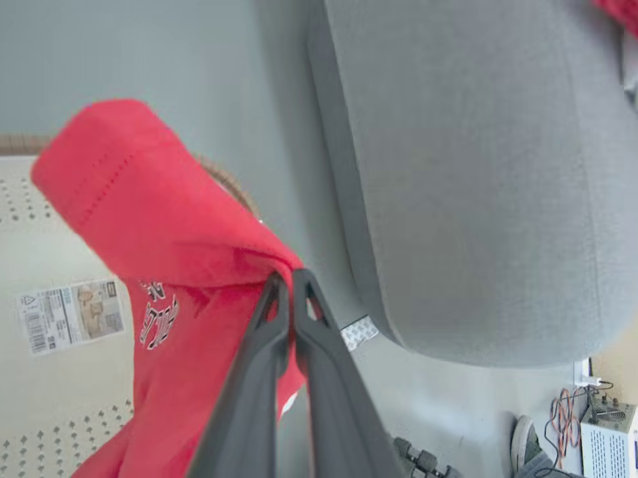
Question: What's the length of the vector from pixel (287, 68) to the white label located at (71, 315)? Answer in meters. Answer in a sentence.
Answer: I get 0.451 meters.

Question: Compared with the white label located at (71, 315), is pixel (287, 68) closer to the camera?
Answer: No

Question: I want the depth gap: how far behind pixel (544, 328) is pixel (181, 70)? Answer in meters. Tell me briefly.
Answer: Just about 0.061 meters.

